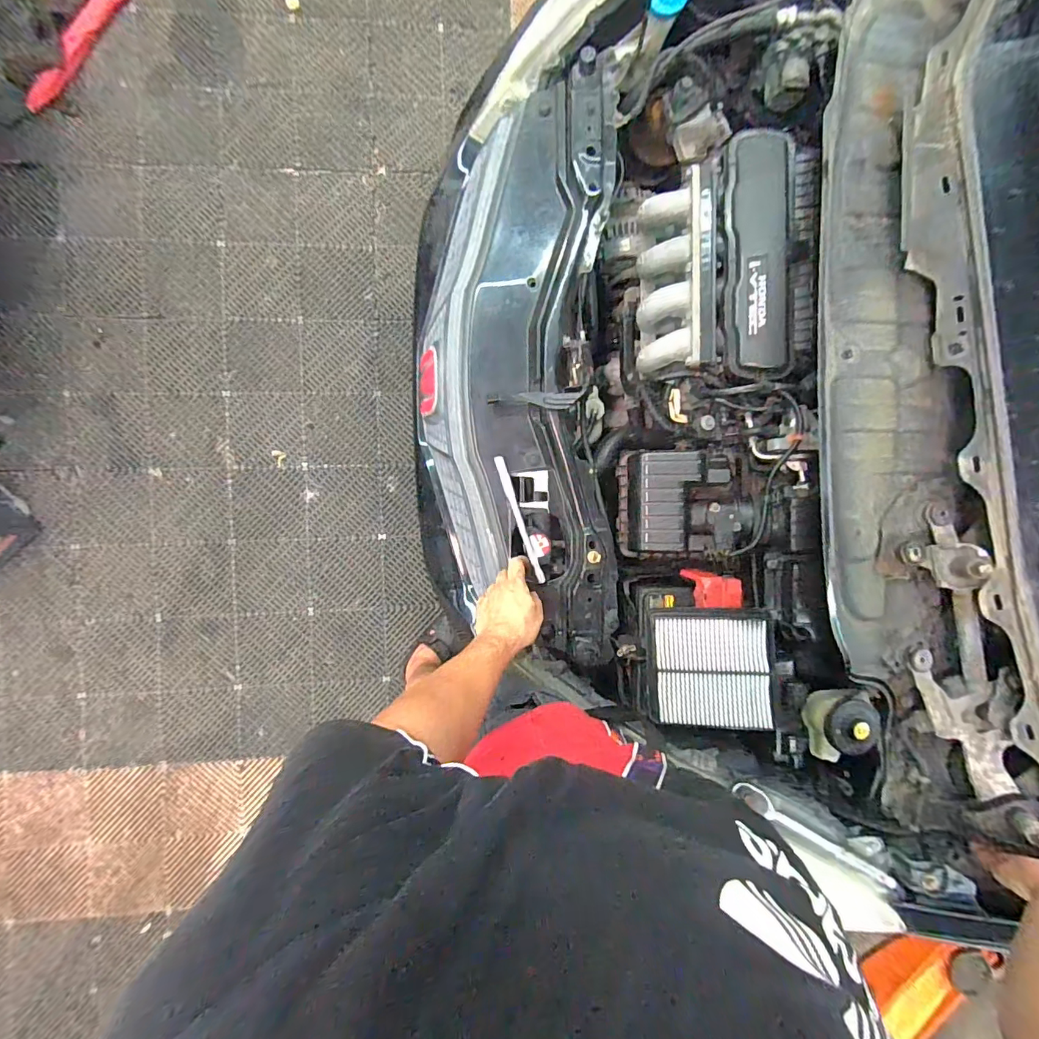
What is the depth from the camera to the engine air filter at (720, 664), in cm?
67.3
